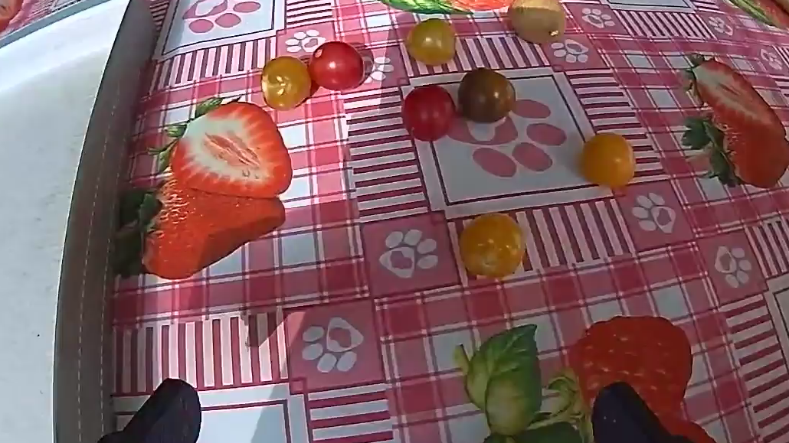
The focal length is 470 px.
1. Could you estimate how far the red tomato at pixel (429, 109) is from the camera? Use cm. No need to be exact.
17 centimetres
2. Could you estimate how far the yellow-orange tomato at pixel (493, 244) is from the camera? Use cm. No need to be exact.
14 centimetres
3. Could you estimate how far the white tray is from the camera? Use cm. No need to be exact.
18 centimetres
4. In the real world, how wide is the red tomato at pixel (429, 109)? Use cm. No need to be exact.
2 centimetres
